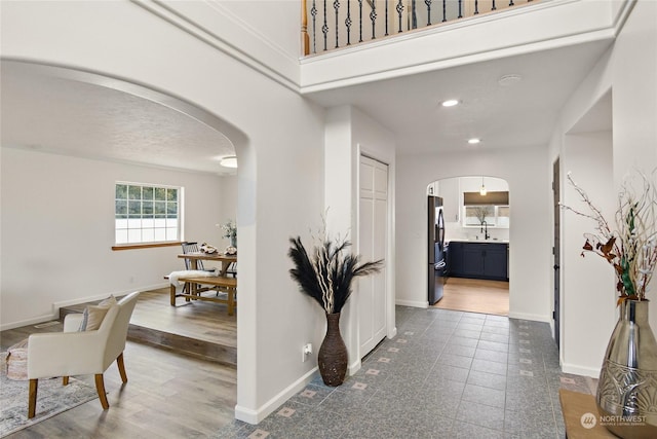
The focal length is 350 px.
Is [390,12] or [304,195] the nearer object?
[304,195]

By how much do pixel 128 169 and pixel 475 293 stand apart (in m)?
7.16

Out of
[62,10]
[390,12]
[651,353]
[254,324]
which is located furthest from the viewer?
[390,12]

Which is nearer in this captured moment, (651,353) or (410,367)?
(651,353)

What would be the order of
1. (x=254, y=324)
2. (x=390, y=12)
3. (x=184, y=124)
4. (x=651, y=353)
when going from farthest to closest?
(x=390, y=12)
(x=184, y=124)
(x=254, y=324)
(x=651, y=353)

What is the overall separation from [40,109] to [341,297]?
348cm

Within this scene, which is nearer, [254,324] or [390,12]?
[254,324]

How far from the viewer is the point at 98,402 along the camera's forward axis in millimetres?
3029

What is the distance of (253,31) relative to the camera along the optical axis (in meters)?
2.62

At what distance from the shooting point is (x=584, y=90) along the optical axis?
2.77m

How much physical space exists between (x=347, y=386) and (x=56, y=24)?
3.14m

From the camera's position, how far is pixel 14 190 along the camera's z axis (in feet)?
16.7

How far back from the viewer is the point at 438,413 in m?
2.71

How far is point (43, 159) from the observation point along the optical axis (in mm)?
5430

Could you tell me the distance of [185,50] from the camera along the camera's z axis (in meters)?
2.10

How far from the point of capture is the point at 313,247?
334 cm

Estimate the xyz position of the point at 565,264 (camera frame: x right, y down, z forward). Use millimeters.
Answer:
(2251, 430, 3350)

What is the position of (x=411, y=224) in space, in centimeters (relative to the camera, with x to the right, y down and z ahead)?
(144, 9, 614)

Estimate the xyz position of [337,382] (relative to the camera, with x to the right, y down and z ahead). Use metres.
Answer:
(0.08, 1.45, 3.12)

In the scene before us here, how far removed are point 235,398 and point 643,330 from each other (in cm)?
286

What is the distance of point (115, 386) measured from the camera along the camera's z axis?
10.9 feet

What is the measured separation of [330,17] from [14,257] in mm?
5461

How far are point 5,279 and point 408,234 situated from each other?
6.11 m
